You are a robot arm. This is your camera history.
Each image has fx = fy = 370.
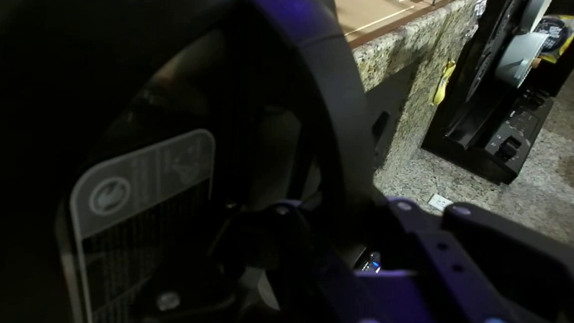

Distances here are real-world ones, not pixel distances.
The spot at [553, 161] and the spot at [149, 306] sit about 1.84 m from each other.
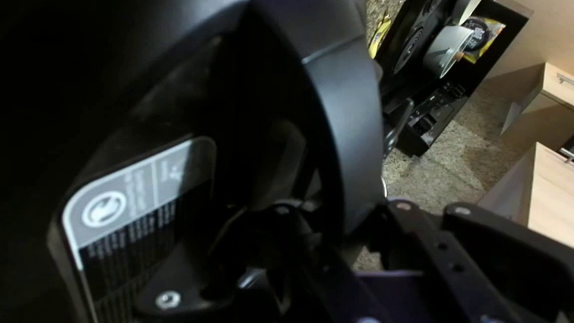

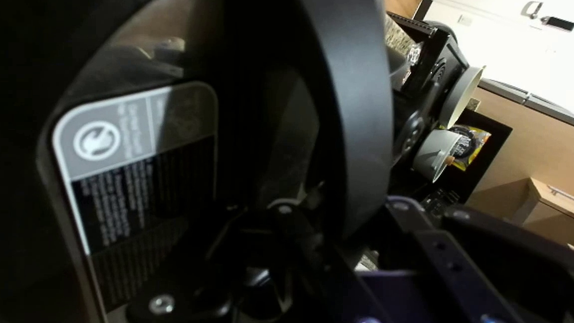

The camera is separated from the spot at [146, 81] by 0.09 m.
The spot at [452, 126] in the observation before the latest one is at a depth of 1.77 m.
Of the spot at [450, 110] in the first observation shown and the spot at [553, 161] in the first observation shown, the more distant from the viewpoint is the spot at [553, 161] in the first observation shown.
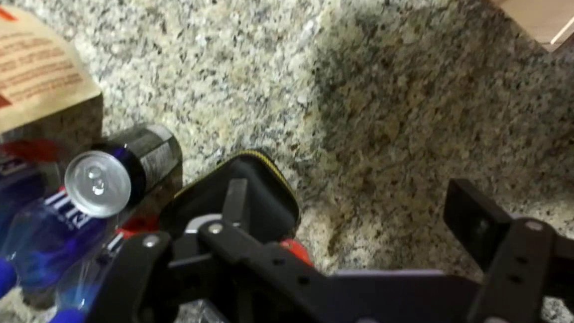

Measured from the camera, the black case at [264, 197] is 0.39 m away.
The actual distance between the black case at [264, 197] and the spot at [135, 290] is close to 0.30 m.
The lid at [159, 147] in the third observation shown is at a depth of 0.11 m.
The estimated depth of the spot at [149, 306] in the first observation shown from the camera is 0.08 m.
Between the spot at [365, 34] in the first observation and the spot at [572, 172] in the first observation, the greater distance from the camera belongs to the spot at [572, 172] in the first observation.
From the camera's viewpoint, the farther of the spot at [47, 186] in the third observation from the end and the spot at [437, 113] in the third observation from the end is the spot at [437, 113] in the third observation from the end.
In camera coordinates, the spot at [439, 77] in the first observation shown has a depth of 1.13 m.
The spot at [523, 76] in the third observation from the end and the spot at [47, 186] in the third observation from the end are 2.84 m apart.
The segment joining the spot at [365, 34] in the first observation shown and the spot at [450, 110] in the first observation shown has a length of 0.71 m.
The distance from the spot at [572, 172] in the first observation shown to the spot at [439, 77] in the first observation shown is 0.81 m.
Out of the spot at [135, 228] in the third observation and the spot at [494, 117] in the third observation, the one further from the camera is the spot at [494, 117] in the third observation.
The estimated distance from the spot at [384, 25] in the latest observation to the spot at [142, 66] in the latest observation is 0.26 m.
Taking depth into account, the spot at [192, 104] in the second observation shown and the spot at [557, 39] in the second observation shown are 2.83 m apart.
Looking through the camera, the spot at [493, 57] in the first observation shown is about 1.44 m away.
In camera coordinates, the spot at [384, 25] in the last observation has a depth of 0.37 m.
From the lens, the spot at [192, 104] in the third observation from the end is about 0.11 m away.
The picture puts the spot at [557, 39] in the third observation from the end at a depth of 2.25 m.
